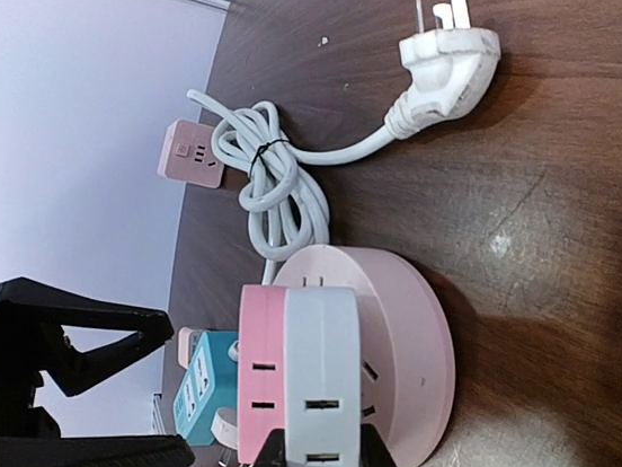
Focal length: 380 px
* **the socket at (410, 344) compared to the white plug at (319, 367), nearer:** The white plug
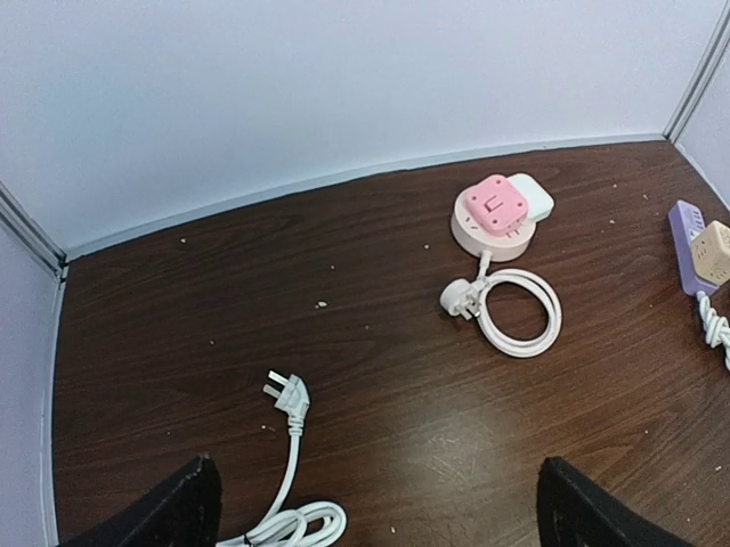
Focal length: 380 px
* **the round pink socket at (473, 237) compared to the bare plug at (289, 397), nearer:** The bare plug
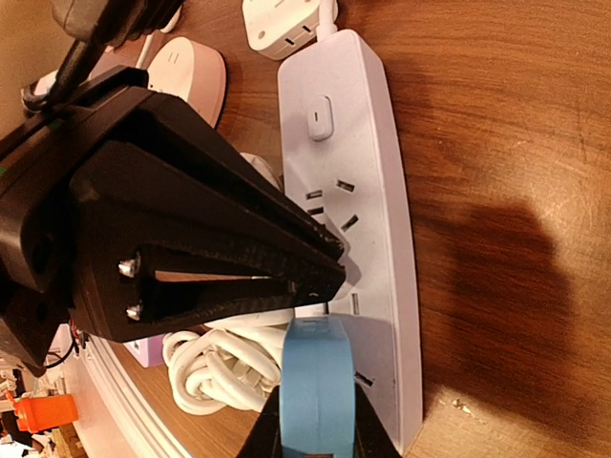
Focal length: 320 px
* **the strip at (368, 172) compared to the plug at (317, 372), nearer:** The plug
